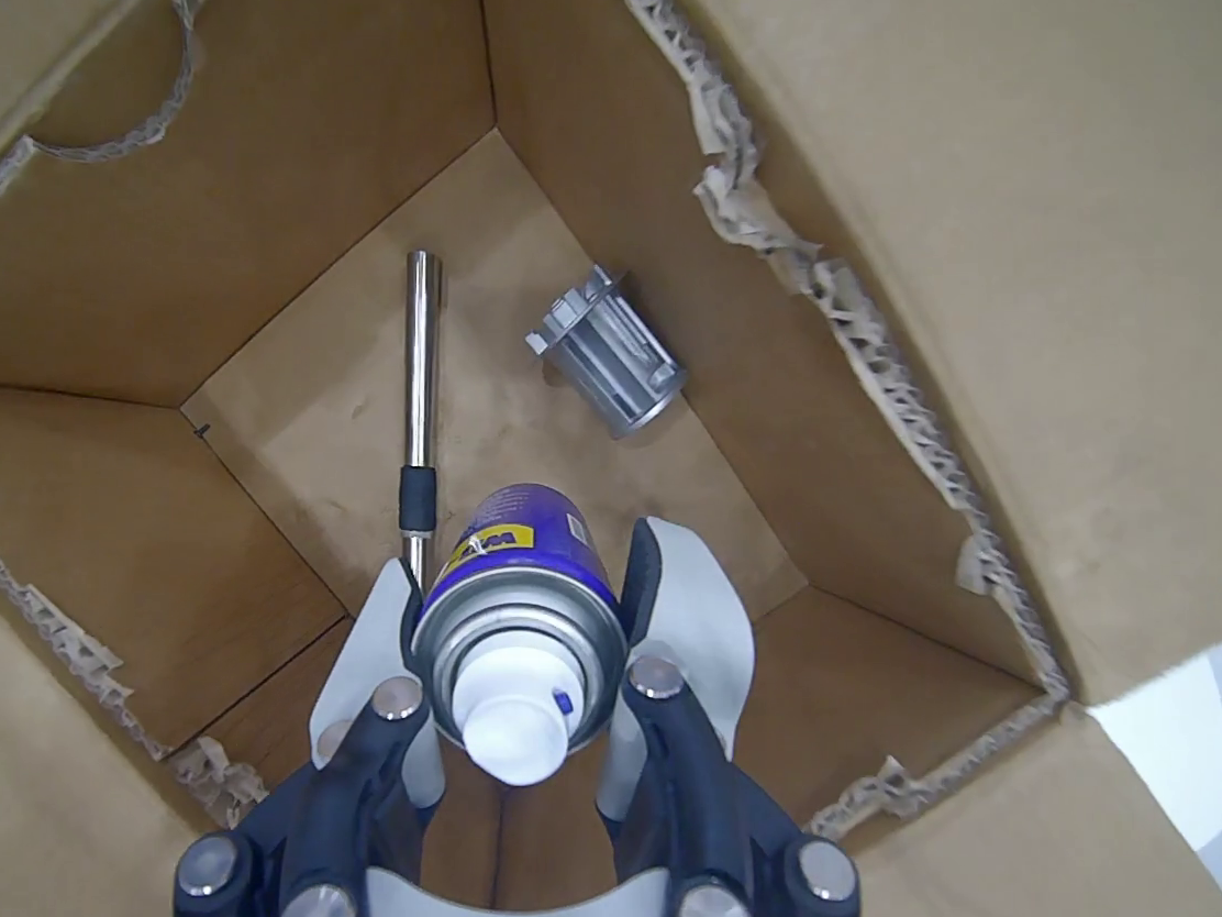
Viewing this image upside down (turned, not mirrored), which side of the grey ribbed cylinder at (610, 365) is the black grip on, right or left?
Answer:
Right.
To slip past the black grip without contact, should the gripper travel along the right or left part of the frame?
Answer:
Right.
